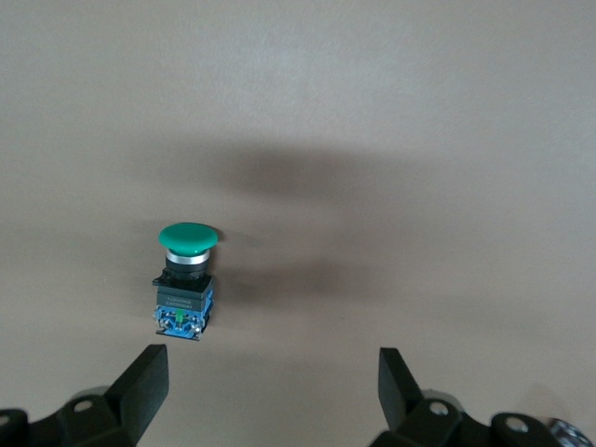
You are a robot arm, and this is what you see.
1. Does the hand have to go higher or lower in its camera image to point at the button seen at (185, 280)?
up
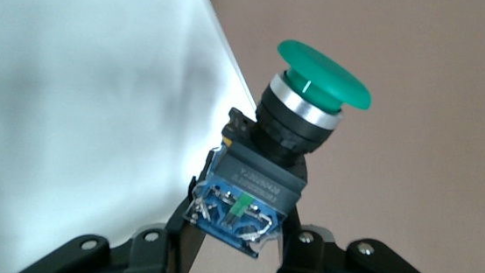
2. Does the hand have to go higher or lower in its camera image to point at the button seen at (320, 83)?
up
